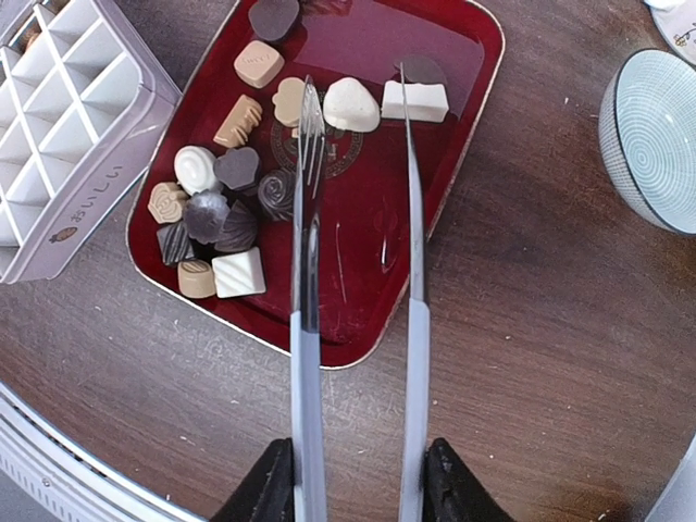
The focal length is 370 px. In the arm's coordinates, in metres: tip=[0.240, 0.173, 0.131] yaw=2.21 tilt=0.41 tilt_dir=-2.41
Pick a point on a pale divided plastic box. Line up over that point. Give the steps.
Pale divided plastic box: at (88, 98)
Where the gripper would land: (366, 360)
Error right in the image ≈ -0.161 m
Error up in the image ≈ 0.154 m
Image right, in the arm's axes = (cos(yaw), sin(yaw)) = (cos(2.21), sin(2.21)) = (-0.597, 0.803)
Image up, in the arm's axes = (-sin(yaw), cos(yaw)) = (-0.803, -0.597)
Move = error right × image right + error up × image up = -0.161 × (-0.597, 0.803) + 0.154 × (-0.803, -0.597) = (-0.028, -0.221) m
Goal = tip + move = (0.240, 0.173) + (-0.028, -0.221) = (0.212, -0.048) m
Distance to move = √((-0.028)² + (-0.221)²) = 0.223 m
Lined up already (within 0.02 m)? 0.223 ≥ 0.02, so no
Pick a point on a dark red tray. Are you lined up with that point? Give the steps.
Dark red tray: at (353, 38)
Where the gripper would land: (366, 360)
Error right in the image ≈ -0.003 m
Error up in the image ≈ 0.194 m
Image right, in the arm's axes = (cos(yaw), sin(yaw)) = (cos(2.21), sin(2.21)) = (-0.597, 0.803)
Image up, in the arm's axes = (-sin(yaw), cos(yaw)) = (-0.803, -0.597)
Move = error right × image right + error up × image up = -0.003 × (-0.597, 0.803) + 0.194 × (-0.803, -0.597) = (-0.154, -0.118) m
Goal = tip + move = (0.240, 0.173) + (-0.154, -0.118) = (0.086, 0.055) m
Distance to move = √((-0.154)² + (-0.118)²) = 0.194 m
Lined up (within 0.02 m)? 0.194 ≥ 0.02, so no
